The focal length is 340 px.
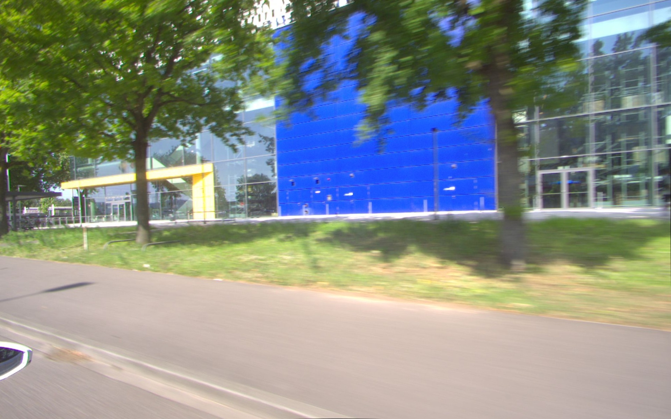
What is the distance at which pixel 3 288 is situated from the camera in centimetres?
676

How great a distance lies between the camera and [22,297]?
6.03m

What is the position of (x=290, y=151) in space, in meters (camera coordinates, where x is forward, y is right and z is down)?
(28.36, -3.77, -5.14)

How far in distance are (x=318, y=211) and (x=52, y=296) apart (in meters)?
21.6

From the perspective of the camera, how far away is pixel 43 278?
7.70 meters

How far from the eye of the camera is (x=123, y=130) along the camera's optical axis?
43.3 ft

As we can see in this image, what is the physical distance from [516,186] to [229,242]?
32.2 feet

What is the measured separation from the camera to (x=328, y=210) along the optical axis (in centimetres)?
2680

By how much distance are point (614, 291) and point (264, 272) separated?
5.87 m

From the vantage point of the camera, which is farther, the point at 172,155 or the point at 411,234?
the point at 172,155

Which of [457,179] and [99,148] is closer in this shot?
[99,148]

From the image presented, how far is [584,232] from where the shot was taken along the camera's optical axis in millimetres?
9297

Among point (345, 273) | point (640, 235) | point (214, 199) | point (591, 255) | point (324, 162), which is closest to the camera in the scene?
point (345, 273)

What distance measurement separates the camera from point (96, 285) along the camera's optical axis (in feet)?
22.3

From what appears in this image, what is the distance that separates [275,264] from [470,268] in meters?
4.37

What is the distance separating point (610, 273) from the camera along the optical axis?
6.26 metres

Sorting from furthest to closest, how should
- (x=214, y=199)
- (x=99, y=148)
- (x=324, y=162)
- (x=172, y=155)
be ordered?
(x=172, y=155)
(x=214, y=199)
(x=324, y=162)
(x=99, y=148)

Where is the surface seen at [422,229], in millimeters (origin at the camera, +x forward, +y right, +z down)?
(11166, 2815, 441)

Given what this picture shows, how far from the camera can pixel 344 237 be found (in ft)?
38.6

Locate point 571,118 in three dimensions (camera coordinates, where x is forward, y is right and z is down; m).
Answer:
(6.21, 4.26, -1.69)

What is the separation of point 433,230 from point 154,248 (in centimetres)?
955

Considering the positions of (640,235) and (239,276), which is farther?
(640,235)

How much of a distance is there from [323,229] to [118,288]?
769 centimetres
